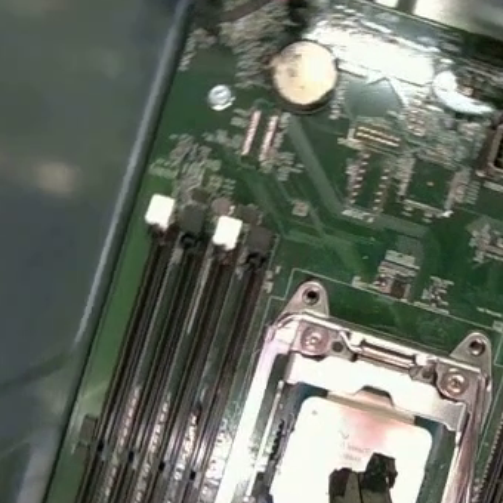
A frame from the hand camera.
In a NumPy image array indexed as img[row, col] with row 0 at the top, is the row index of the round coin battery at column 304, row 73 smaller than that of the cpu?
Yes.
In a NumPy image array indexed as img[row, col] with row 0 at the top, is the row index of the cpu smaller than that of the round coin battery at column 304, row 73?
No.
